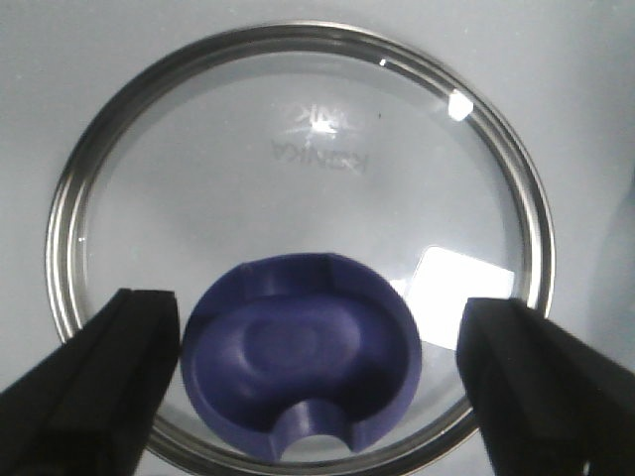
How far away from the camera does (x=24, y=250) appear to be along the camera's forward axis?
170mm

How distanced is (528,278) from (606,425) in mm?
110

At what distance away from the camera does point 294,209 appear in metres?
0.171

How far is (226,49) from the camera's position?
0.153 meters

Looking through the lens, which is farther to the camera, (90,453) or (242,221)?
(242,221)

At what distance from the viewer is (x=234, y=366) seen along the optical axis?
0.125 meters

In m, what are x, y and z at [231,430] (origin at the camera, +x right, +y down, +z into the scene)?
(-0.022, 0.054, 0.124)

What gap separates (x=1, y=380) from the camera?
0.183 meters

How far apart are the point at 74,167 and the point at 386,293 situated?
0.112m

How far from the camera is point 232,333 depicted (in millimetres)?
123

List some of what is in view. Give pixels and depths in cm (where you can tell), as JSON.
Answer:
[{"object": "dark-blue knob", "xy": [303, 351], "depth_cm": 12.6}, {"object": "lid", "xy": [299, 169]}]

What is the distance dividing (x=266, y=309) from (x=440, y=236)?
78 mm

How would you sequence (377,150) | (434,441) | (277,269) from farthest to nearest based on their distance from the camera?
(434,441)
(377,150)
(277,269)

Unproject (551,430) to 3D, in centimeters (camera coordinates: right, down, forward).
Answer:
(3.5, 3.2, 7.4)

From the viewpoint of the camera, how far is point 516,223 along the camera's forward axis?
0.173 metres

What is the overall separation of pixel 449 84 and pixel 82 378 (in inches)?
5.18

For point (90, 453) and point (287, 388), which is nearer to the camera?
point (90, 453)

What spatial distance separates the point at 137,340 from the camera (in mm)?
90
